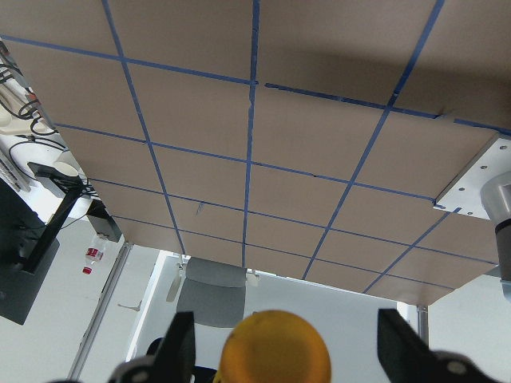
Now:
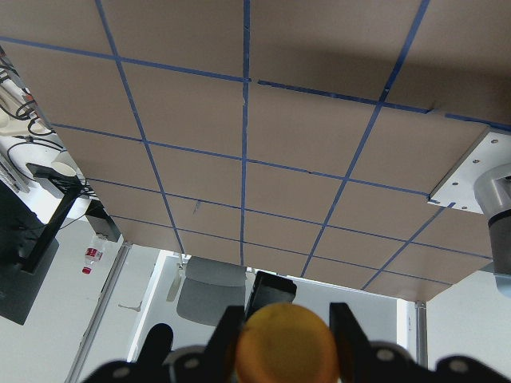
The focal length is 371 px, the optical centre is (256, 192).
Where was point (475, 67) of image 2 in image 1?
[486, 73]
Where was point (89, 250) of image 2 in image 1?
[90, 250]
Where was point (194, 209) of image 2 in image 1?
[196, 210]
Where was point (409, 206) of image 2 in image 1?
[415, 210]
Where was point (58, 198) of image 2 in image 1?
[60, 197]
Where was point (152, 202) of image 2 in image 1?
[155, 203]
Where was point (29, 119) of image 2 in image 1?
[31, 118]
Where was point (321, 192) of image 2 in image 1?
[325, 196]
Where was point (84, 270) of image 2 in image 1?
[84, 270]
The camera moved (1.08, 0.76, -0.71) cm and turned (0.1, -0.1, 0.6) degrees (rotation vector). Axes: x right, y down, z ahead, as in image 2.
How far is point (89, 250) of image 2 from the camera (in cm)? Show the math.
Match in image 1: (90, 250)
Lens distortion: small
Without the rotation = (90, 250) rotated by (-0.1, 0.1, -0.6) degrees = (91, 252)
Parallax in x = 91 - 89 = 2 px, too small to triangulate
Depth ≈ 148.9 cm
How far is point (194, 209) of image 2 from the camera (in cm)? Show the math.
Match in image 1: (196, 210)
Lens distortion: small
Without the rotation = (196, 210) rotated by (-0.1, 0.1, -0.6) degrees = (197, 211)
Parallax in x = 197 - 194 = 3 px, too small to triangulate
Depth ≈ 112.5 cm
